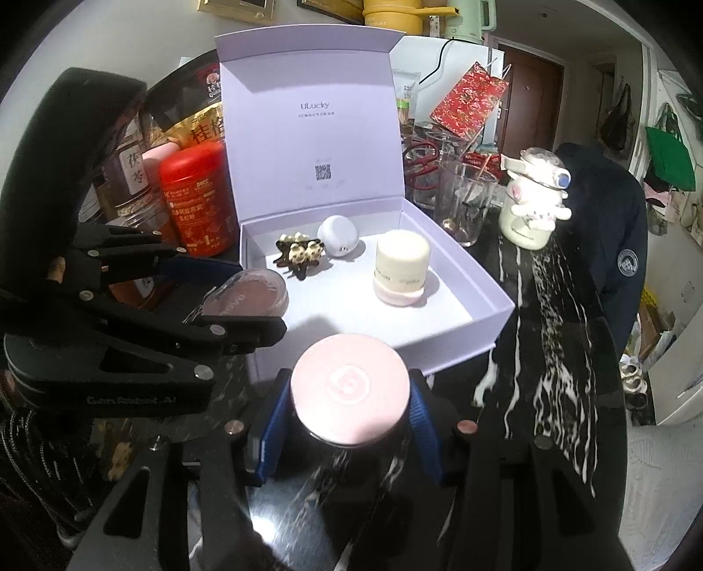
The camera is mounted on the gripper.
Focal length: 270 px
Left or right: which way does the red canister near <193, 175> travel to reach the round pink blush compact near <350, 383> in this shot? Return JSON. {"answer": "right"}
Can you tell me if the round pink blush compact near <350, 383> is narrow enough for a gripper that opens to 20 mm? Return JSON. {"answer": false}
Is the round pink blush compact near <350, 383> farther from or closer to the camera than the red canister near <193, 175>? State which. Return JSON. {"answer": "closer"}
